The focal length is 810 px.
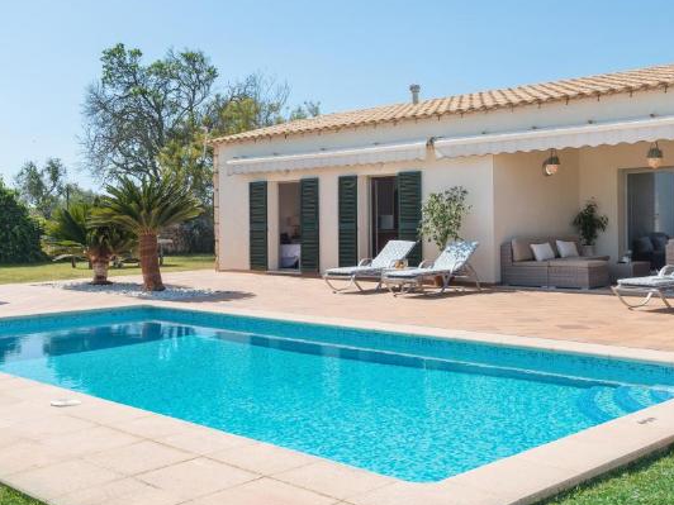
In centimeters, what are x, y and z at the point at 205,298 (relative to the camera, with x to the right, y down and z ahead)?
(-312, 108, 1926)

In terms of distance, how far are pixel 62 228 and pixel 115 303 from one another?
589 centimetres

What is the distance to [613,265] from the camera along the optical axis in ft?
71.8

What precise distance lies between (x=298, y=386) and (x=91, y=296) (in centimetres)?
1011

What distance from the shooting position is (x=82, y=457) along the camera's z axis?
628cm

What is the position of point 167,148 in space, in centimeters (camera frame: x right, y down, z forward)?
(-911, -559, 4321)

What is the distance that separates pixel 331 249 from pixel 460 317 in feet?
33.6

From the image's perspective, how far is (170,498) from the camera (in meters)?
5.35

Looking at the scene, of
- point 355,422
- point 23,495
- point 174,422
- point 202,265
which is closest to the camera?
point 23,495

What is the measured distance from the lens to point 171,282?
2367cm

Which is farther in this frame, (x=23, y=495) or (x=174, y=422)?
(x=174, y=422)

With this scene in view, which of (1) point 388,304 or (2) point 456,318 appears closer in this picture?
(2) point 456,318

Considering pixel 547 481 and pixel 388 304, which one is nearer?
pixel 547 481

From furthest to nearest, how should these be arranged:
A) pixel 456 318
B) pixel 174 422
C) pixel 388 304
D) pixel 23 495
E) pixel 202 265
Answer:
pixel 202 265
pixel 388 304
pixel 456 318
pixel 174 422
pixel 23 495

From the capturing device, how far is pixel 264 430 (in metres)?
8.52

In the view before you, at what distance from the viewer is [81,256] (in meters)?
23.2

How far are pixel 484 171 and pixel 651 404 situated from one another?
12.7m

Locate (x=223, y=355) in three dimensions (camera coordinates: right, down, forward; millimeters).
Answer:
(-1844, 1657, 13179)

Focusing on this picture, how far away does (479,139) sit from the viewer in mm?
20817

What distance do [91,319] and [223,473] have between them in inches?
451

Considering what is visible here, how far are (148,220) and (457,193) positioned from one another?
320 inches

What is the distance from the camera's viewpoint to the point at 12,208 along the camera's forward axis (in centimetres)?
3242

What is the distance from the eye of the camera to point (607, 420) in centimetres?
845
